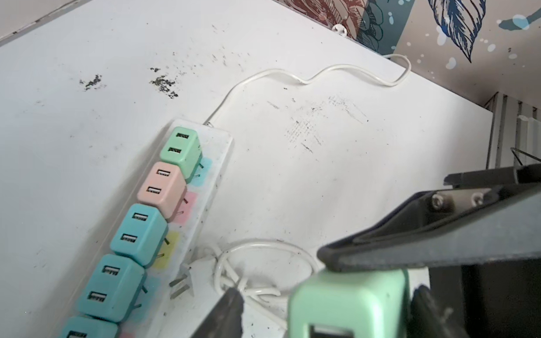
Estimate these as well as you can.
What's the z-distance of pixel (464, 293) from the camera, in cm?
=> 12.3 cm.
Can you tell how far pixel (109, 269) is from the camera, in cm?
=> 27.8 cm.
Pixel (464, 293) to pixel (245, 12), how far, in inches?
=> 22.0 in.
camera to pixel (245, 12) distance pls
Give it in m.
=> 0.554 m.
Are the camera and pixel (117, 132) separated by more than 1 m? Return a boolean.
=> False
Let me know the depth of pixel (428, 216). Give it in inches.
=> 4.8 in.
